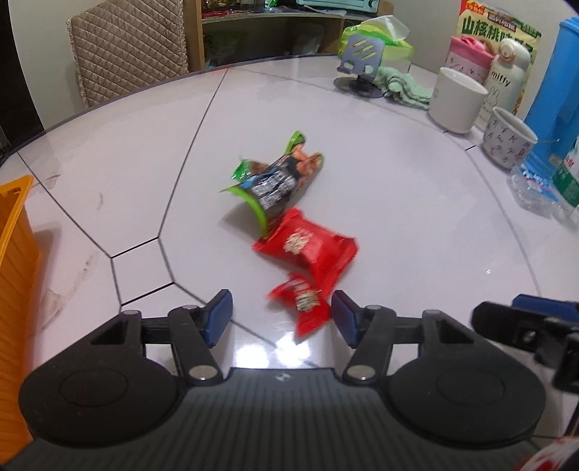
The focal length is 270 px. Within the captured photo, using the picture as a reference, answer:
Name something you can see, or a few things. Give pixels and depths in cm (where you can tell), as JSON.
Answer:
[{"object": "white table", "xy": [398, 202], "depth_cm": 24.0}, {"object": "orange basket", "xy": [14, 261]}, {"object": "small red packet", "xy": [304, 308], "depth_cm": 15.4}, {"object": "larger red packet", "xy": [308, 248], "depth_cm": 17.1}]

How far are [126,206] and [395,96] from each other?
0.412 metres

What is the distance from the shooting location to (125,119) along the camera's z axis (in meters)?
0.322

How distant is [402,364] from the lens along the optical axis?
0.147 metres

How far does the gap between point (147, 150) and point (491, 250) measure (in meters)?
0.388

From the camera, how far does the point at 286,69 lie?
441 millimetres

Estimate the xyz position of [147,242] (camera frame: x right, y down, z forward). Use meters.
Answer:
(-0.110, 0.011, 0.200)

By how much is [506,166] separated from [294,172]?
1.092ft

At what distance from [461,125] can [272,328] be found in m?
0.390

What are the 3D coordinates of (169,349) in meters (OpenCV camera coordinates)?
(-0.072, 0.077, 0.150)

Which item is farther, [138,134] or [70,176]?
[138,134]

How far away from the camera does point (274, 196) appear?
196 millimetres

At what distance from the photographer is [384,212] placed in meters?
0.231

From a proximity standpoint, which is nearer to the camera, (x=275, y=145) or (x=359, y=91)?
(x=275, y=145)

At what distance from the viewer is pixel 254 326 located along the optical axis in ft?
0.541

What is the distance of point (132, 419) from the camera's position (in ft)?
0.128

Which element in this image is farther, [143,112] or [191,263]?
[143,112]

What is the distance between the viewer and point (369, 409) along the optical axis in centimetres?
4.7
